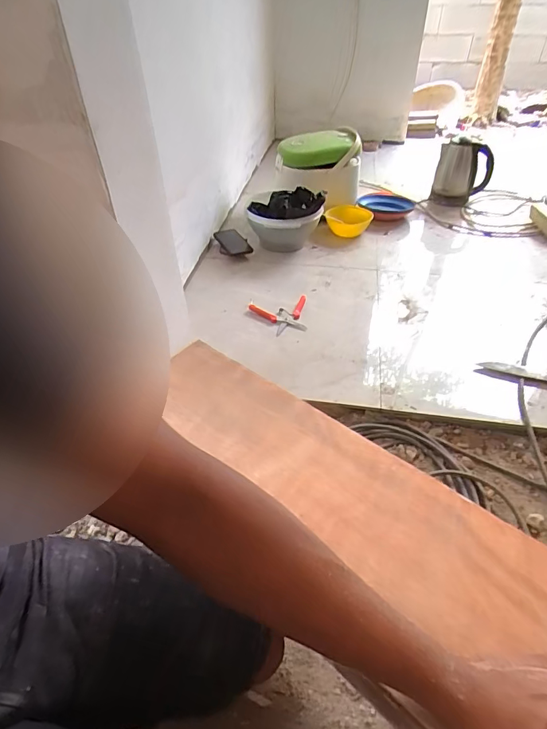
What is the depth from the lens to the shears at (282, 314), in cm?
113.9
